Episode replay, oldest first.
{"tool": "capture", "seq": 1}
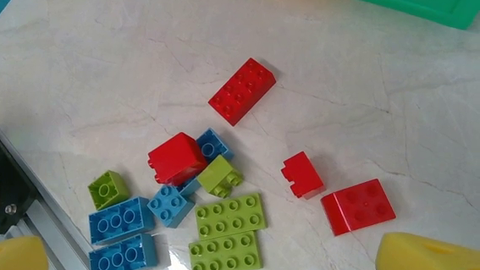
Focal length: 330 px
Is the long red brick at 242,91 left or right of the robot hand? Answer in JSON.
{"answer": "right"}
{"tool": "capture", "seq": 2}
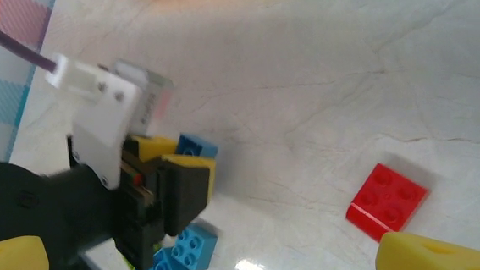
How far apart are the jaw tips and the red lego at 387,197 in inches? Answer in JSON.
{"answer_in": 6.4}
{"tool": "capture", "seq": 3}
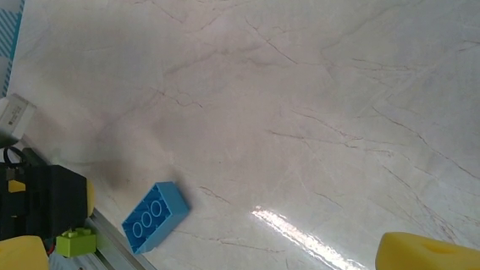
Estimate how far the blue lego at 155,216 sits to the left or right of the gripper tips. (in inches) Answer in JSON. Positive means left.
{"left_in": 1.7}
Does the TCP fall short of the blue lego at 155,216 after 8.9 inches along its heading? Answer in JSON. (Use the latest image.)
{"answer": false}
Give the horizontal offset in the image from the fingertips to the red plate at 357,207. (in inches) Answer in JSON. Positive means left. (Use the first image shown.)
{"left_in": -4.5}
